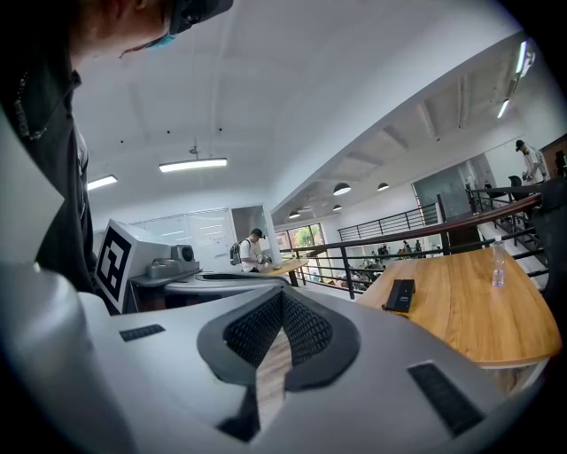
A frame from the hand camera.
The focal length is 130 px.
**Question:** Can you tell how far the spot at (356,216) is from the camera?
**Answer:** approx. 19.4ft

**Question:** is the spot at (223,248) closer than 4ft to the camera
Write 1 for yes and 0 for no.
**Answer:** 0

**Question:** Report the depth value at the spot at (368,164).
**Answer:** approx. 13.5ft

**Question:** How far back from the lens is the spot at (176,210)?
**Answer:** approx. 7.4ft

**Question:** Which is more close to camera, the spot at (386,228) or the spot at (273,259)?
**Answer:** the spot at (273,259)

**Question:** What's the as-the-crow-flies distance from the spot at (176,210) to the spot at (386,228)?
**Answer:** approx. 22.3ft

